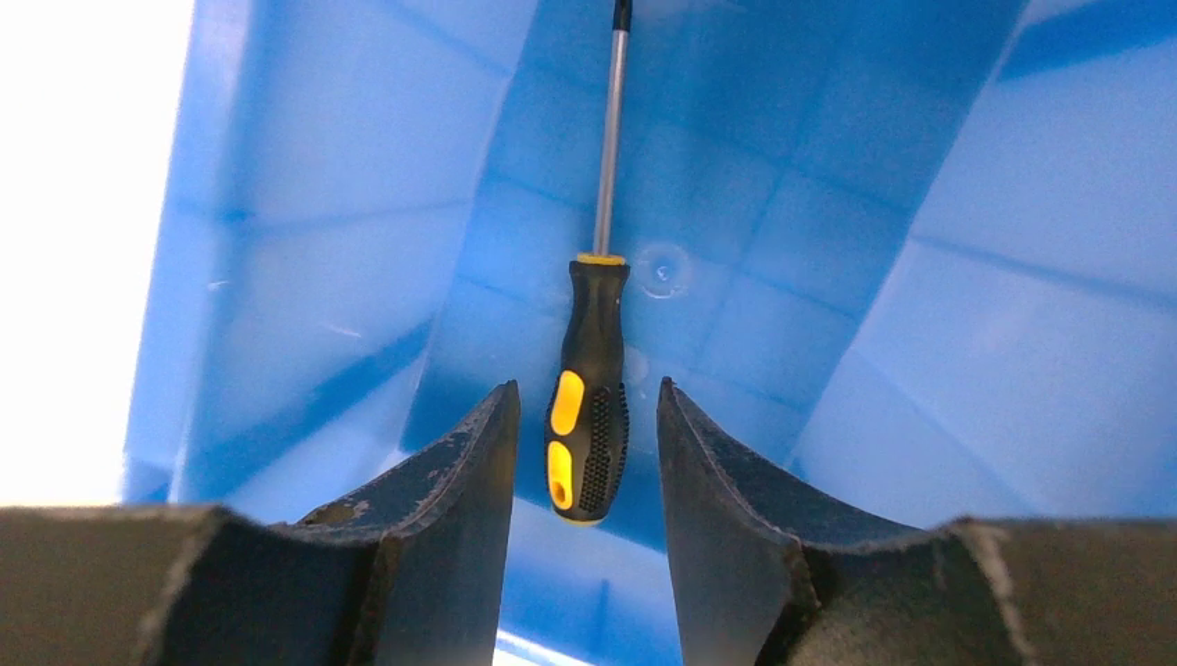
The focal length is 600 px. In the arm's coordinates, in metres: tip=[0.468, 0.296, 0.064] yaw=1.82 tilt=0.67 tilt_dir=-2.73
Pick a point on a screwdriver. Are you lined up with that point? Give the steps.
Screwdriver: at (586, 423)
Spot straight below the gripper: (598, 371)
Gap right in the picture ≈ -0.003 m
Gap up in the picture ≈ -0.016 m
Picture right, in the arm's axes = (cos(yaw), sin(yaw)) = (cos(1.82), sin(1.82)) = (-0.247, 0.969)
Picture up, in the arm's axes = (-sin(yaw), cos(yaw)) = (-0.969, -0.247)
Move = gap right × picture right + gap up × picture up = -0.003 × (-0.247, 0.969) + (-0.016) × (-0.969, -0.247) = (0.016, 0.001) m
Target = tip + move = (0.468, 0.296) + (0.016, 0.001) = (0.484, 0.297) m
Distance to move = √(0.016² + 0.001²) = 0.016 m
Lined up (within 0.02 m)? 0.016 < 0.02, so yes
